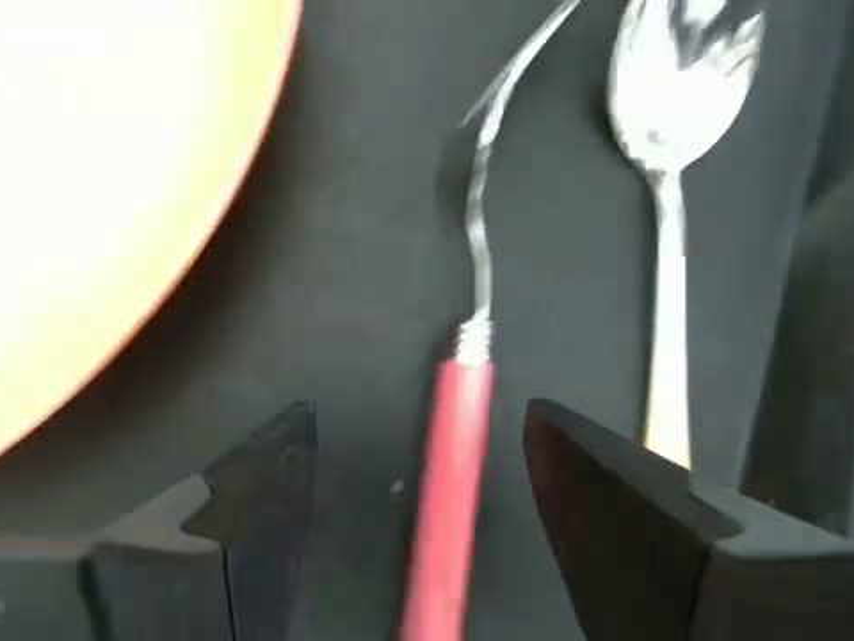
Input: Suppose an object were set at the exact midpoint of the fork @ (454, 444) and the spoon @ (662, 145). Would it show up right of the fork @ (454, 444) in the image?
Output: yes
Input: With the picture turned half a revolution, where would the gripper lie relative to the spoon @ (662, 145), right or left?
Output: right
